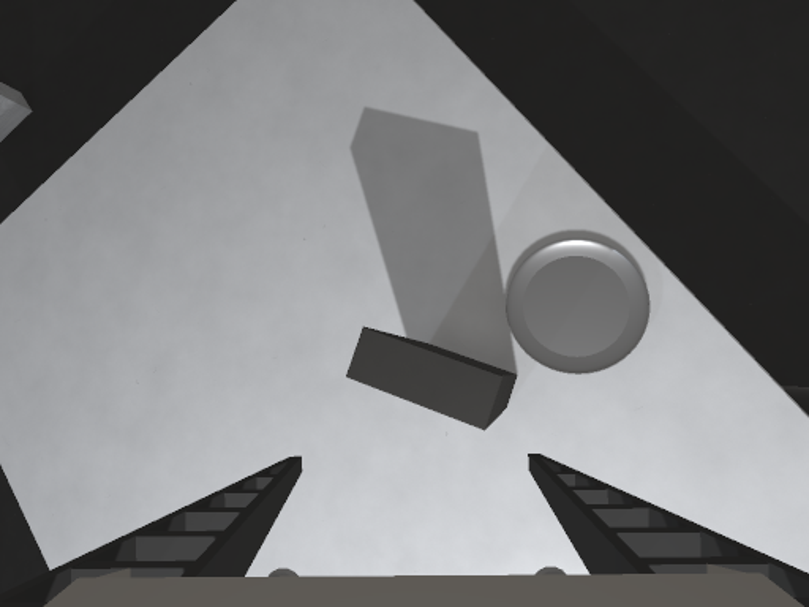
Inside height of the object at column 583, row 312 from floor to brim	0.8cm
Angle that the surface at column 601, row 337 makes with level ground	0°
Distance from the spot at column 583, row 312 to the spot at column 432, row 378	26.2cm
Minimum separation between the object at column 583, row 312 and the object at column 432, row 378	2.3cm
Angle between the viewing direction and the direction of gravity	16°
